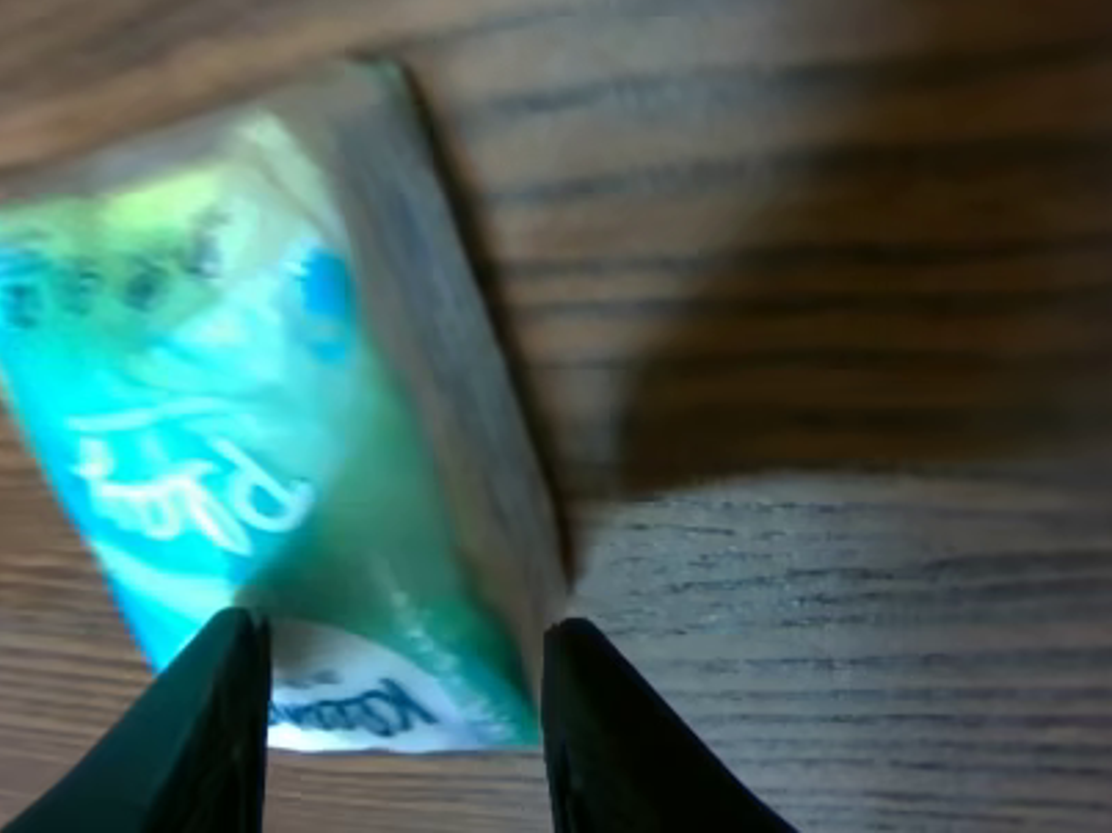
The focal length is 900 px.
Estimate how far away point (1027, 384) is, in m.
0.086
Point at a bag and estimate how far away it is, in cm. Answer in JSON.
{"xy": [216, 304], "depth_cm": 8.4}
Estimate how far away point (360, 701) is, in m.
0.099
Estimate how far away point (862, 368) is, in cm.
9.1
